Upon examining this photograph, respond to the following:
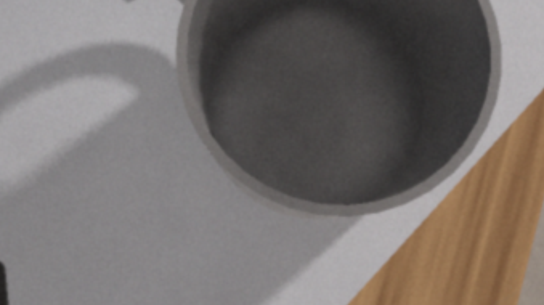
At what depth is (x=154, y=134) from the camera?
0.272 metres

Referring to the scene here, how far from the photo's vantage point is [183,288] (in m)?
0.266

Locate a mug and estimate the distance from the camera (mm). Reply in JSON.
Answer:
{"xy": [329, 53], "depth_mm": 272}

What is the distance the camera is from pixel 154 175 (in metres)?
0.270

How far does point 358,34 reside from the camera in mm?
273

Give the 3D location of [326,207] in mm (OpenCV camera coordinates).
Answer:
(14, 15, 186)

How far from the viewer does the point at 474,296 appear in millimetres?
269

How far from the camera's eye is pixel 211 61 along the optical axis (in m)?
0.256

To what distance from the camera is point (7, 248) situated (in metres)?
0.266

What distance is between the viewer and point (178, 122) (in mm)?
272
